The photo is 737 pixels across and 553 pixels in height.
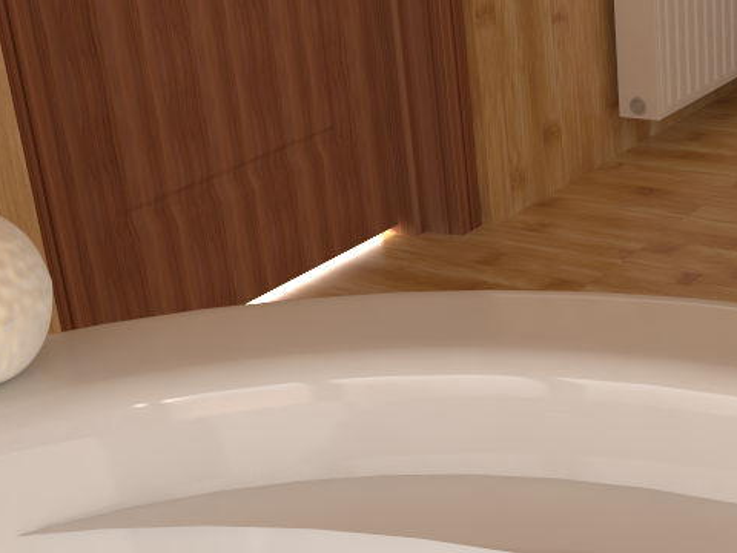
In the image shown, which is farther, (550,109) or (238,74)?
(550,109)

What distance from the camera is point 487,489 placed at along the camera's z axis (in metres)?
0.58

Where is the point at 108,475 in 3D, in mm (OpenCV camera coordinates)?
(-111, 85, 597)

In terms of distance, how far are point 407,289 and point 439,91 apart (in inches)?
15.9

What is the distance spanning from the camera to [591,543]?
531 mm

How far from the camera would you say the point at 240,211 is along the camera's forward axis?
2.40 meters

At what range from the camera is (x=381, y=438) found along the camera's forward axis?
1.95ft

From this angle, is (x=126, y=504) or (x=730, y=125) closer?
(x=126, y=504)

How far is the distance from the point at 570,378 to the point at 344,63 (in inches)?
80.1

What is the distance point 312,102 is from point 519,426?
6.46ft

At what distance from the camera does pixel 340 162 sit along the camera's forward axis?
2.58m

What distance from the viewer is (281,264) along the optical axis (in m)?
2.50

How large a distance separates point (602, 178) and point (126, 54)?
1182 mm

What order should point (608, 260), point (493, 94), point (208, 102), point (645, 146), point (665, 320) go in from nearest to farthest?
1. point (665, 320)
2. point (208, 102)
3. point (608, 260)
4. point (493, 94)
5. point (645, 146)

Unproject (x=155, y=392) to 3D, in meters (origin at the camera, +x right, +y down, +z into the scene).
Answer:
(-0.09, 0.05, 0.59)

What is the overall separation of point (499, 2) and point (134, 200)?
857mm

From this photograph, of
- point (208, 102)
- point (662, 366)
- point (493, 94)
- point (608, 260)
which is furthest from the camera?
point (493, 94)

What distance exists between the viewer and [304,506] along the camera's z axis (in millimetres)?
584

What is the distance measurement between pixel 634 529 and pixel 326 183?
2.05m

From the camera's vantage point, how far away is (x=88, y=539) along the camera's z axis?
60cm

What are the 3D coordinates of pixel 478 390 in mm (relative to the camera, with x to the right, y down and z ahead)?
(47, 49, 578)

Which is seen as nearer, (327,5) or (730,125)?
(327,5)

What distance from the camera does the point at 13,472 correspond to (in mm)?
587
